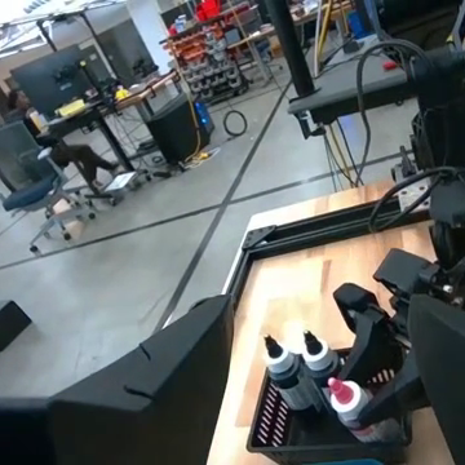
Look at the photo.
### Can you tell me the distance from the gripper's fingers to the bottle located at column 349, row 395 in meters? Number only.
0.270

### How far forward, along the gripper's axis, is the black basket located at column 302, row 437 from the tips of the jaws in meters? Number only.
0.247

### For alignment with the black basket located at column 302, row 437, how much vertical motion in the tool frame does the gripper need in meters? Number only. Count up as positive.
-0.295

